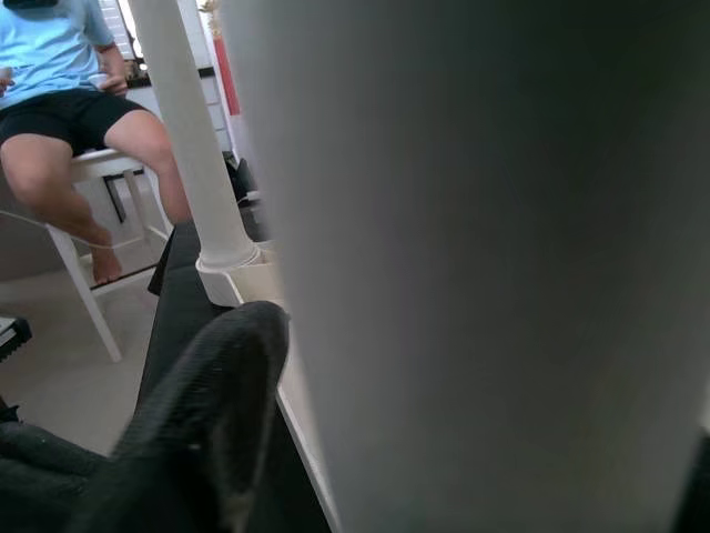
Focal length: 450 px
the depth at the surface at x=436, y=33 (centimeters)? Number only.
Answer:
3.7
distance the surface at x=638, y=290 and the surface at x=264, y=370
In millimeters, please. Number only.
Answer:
50
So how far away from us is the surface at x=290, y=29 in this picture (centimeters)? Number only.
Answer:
3.7
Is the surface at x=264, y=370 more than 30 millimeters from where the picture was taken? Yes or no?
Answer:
Yes
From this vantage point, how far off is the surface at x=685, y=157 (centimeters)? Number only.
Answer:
3.6
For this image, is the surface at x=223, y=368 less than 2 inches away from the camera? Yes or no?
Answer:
No
